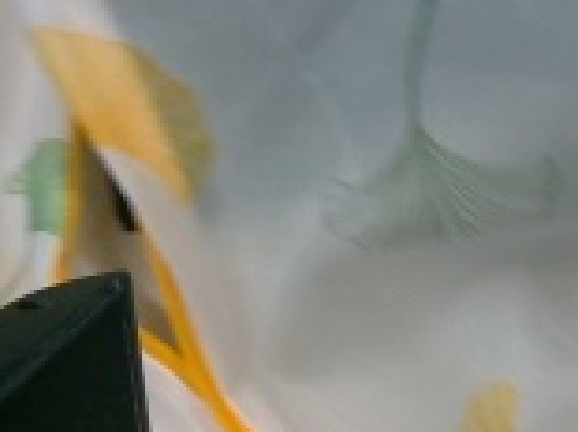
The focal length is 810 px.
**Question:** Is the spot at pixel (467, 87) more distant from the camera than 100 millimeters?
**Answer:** Yes.

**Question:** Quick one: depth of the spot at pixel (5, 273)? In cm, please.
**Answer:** 24.8 centimeters.

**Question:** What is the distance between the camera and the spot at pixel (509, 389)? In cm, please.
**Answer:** 19.8 centimeters.

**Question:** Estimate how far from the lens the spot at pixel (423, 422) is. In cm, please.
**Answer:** 20.1 centimeters.

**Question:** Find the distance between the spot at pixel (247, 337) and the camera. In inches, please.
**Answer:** 8.8 inches.

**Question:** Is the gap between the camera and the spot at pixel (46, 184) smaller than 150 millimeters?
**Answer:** No.

